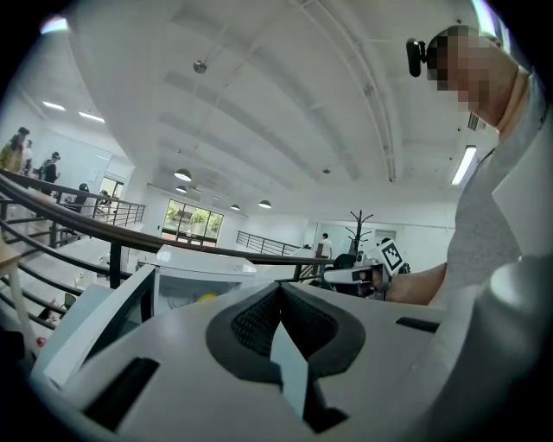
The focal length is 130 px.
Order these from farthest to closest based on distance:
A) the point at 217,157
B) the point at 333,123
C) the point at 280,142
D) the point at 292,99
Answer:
the point at 217,157 > the point at 280,142 > the point at 333,123 > the point at 292,99

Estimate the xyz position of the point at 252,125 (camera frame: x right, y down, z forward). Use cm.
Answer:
(-60.8, -229.7, 273.8)

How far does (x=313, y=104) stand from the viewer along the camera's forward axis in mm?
1906

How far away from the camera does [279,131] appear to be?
2.860m

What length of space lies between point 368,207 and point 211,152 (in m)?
5.423

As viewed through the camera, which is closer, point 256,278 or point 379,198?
point 256,278

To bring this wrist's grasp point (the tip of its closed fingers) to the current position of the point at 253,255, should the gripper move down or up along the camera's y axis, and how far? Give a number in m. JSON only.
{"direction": "down", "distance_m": 0.202}

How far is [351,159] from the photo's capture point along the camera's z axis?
3.099 m

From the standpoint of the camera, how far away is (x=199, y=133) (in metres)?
3.036

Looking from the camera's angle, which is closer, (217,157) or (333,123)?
(333,123)

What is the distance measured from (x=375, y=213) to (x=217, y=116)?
5109 mm

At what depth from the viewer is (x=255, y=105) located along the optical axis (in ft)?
7.212

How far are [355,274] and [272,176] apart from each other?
4780mm

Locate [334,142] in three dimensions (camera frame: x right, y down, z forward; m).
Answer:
(1.360, -1.845, 2.709)

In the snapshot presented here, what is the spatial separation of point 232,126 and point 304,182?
321.9cm

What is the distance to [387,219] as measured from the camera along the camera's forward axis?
10.421 feet

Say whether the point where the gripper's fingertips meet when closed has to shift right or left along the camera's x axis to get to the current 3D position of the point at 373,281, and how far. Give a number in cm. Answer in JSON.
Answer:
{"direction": "right", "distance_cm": 19.6}

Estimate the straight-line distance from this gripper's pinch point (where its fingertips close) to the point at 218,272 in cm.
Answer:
38.0

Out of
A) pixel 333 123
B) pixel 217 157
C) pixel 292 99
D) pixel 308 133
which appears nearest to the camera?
pixel 292 99

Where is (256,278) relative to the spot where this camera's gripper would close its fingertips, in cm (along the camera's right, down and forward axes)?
(-9.1, 17.2, 36.3)

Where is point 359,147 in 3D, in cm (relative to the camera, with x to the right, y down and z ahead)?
(194.6, -173.1, 256.4)

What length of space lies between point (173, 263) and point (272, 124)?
10.991ft

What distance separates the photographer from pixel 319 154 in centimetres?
330.1

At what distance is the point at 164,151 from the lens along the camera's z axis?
3.498 m

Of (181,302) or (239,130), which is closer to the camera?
(181,302)

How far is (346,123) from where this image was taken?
207.6cm

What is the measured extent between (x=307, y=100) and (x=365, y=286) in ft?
9.299
